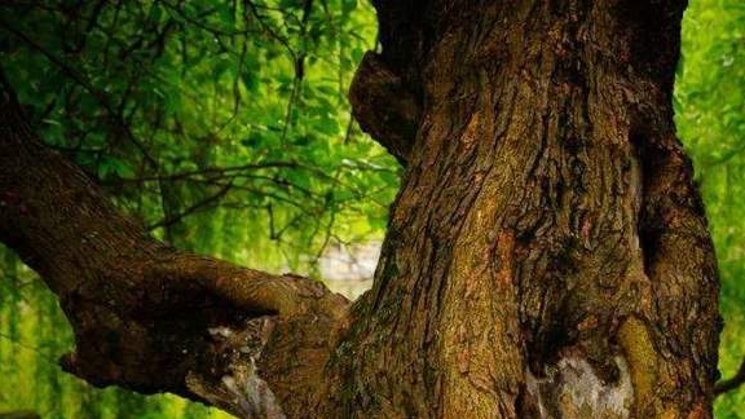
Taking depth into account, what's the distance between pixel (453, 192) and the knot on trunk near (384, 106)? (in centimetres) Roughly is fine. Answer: 27 centimetres
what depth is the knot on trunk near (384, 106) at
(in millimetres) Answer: 1734 millimetres
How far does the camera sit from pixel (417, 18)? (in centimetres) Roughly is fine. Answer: 172 centimetres
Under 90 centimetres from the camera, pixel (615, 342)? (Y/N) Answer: N
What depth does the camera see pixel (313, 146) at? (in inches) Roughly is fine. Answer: 93 inches
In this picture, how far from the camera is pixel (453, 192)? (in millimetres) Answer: 1535 millimetres
